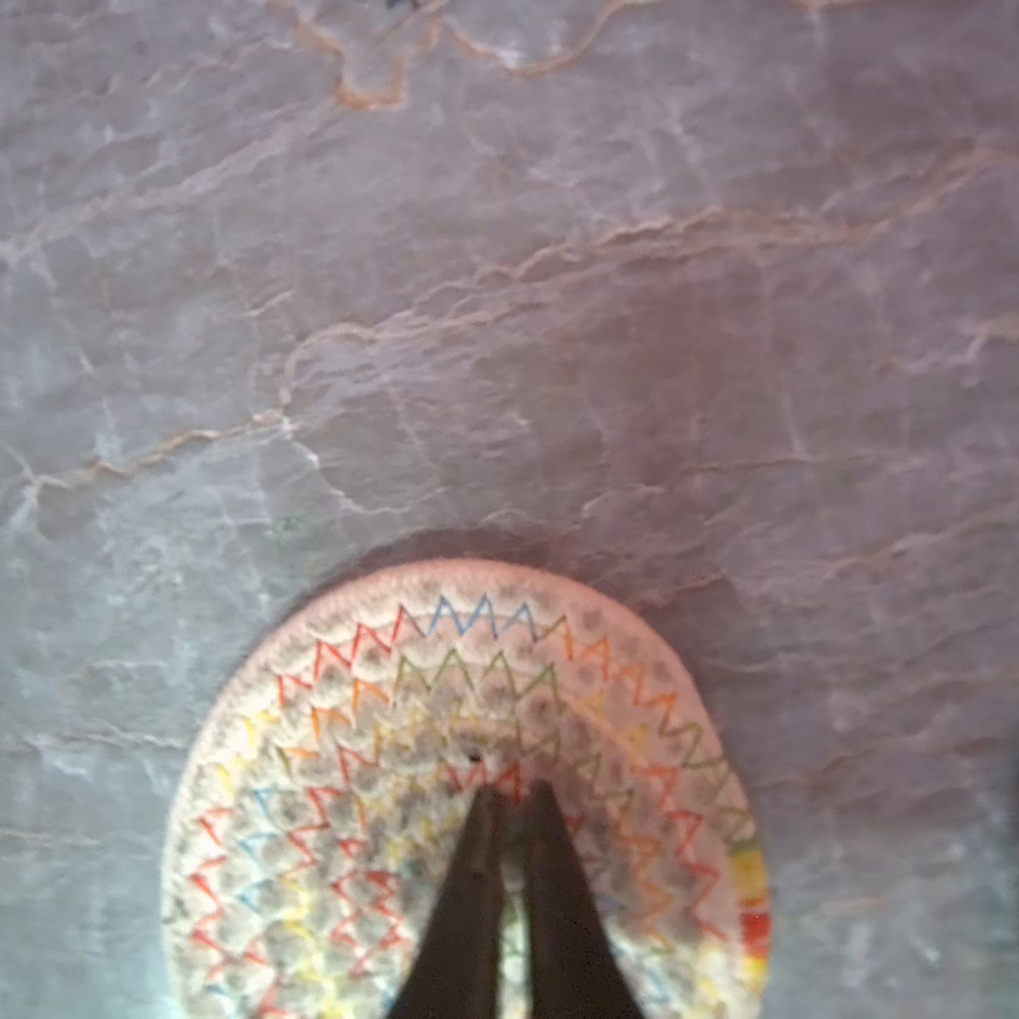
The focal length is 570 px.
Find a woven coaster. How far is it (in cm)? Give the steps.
Position in the image: (405, 706)
Opposite edges: (178, 789), (743, 789)
Span in the image = 743 − 178 = 565 px
Real span ≈ 9.9 cm
Distance from the camera = focal length × real span / span in the image = 570 × 9.9 / 565 = 10.0 cm
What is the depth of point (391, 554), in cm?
10.8
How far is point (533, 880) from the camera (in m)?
0.08
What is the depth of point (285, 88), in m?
0.11
